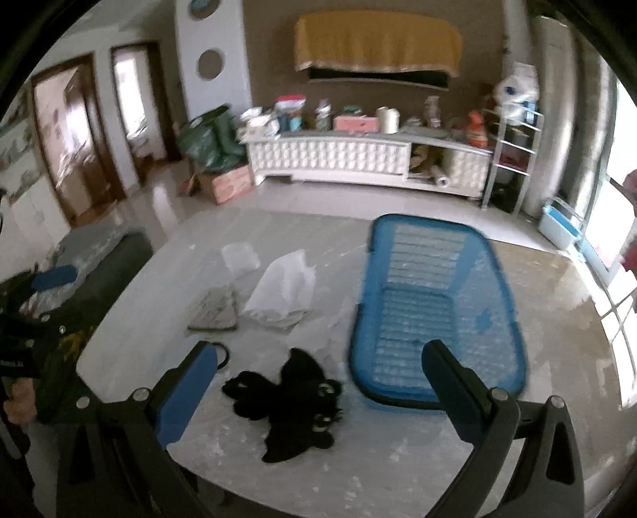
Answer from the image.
Prompt: In terms of distance from the camera, by what margin does the surface at (458, 128) exceed the surface at (476, 275) (cm)?
Response: 95.9 cm

Prompt: Tell me if the surface at (217, 292) is beyond 70 cm from the camera.
Response: no

Prompt: What depth would a depth sensor at the camera report for the surface at (256, 165) (cm)?
Response: 166.2 cm

Prompt: Could you check which is nearer to the camera, the surface at (362, 243) or the surface at (282, 114)?
Response: the surface at (362, 243)

